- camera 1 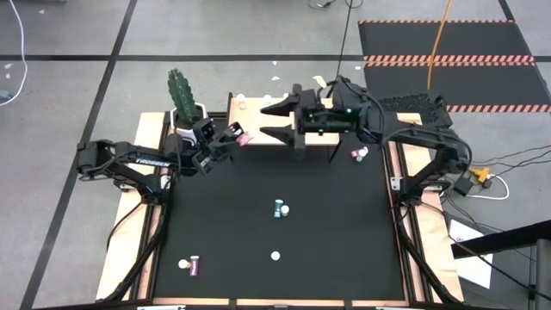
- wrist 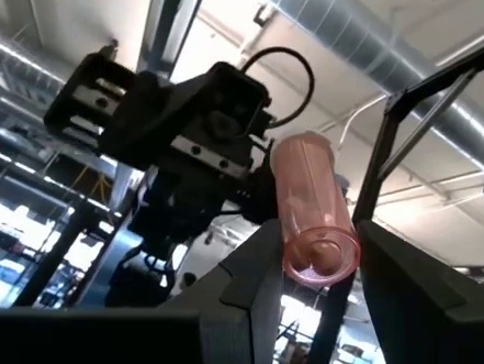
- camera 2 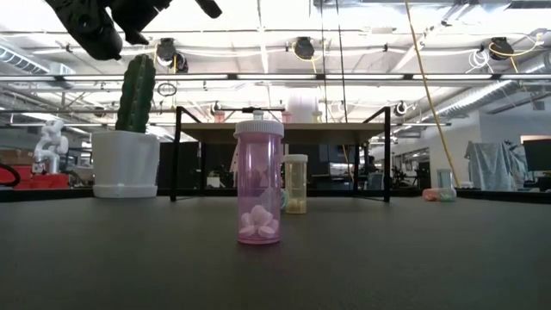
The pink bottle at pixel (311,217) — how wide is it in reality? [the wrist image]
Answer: 2.2 cm
